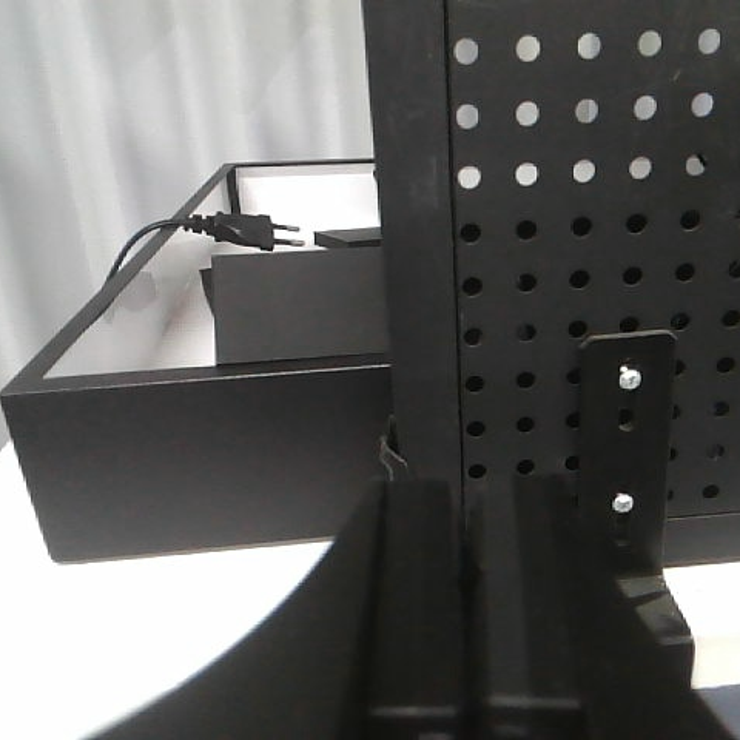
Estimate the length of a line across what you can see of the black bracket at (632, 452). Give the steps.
True size ≈ 2.9 cm
Edge pixels: (580, 452), (668, 453)
Size in the image = √((668 − 580)² + (453 − 452)²) = 88 px
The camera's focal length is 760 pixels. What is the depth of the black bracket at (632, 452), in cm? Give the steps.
Depth = focal length × true size / size in the image = 760 × 2.9 / 88 = 25.0 cm
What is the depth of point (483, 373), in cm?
22.9
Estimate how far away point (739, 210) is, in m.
0.217
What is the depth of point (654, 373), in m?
0.232
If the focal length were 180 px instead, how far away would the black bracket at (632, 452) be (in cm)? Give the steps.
Depth = focal length × true size / size in the image = 180 × 2.9 / 88 = 5.9 cm
